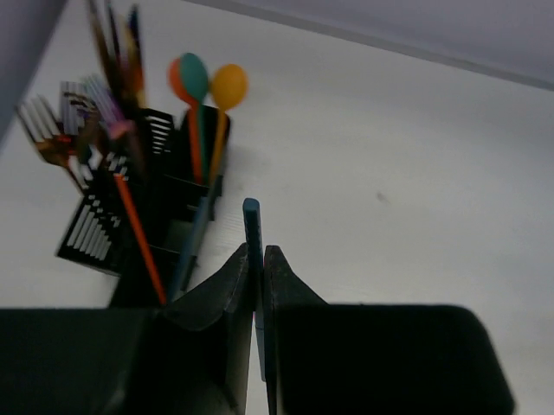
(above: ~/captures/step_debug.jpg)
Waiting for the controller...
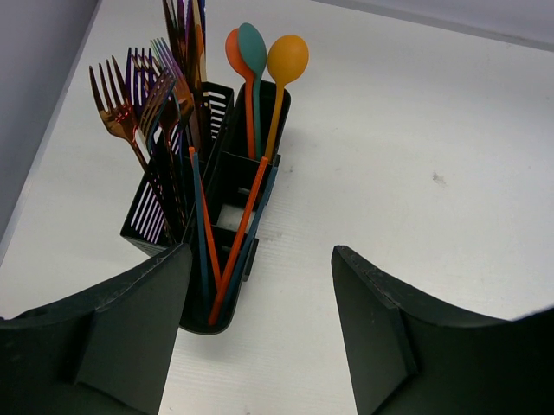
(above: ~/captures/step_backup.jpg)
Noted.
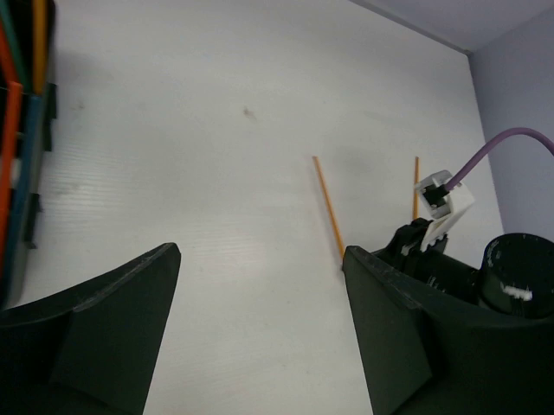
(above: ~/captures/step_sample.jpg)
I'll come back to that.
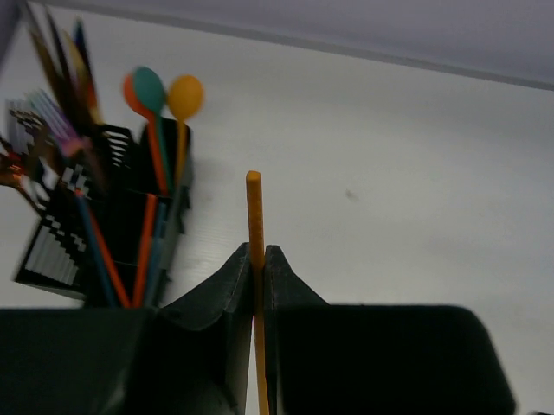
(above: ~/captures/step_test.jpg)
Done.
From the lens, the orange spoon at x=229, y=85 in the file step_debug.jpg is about 324 mm away.
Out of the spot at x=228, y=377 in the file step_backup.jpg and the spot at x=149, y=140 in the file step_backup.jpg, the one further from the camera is the spot at x=228, y=377 in the file step_backup.jpg.
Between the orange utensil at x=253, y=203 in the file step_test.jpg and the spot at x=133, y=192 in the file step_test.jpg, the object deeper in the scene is the spot at x=133, y=192 in the file step_test.jpg.
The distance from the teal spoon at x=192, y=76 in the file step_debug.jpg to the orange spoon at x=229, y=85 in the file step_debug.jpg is 37 mm.
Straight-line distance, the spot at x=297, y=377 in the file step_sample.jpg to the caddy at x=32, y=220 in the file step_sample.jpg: 321 mm.
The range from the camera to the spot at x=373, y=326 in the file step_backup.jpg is 89 mm.
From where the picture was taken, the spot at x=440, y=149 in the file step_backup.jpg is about 447 mm away.
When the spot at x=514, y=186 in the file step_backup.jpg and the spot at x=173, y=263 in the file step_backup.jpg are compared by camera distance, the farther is the spot at x=514, y=186 in the file step_backup.jpg.
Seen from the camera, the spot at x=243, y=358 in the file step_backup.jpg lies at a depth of 344 mm.
